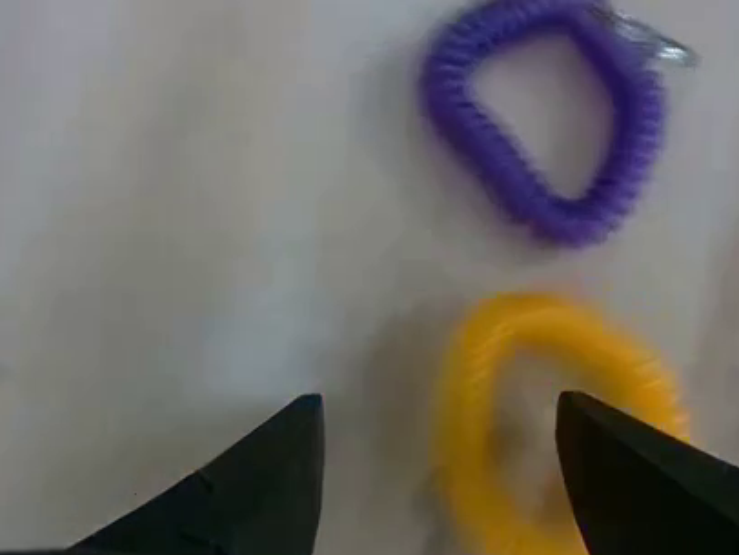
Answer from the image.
Query: How far forward must the end effector still travel before its fingertips come level with the purple spring keychain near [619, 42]?
Result: 36 millimetres
Query: How much do the fingers need to go left or right to get in line with the purple spring keychain?
Result: Right: 35 millimetres
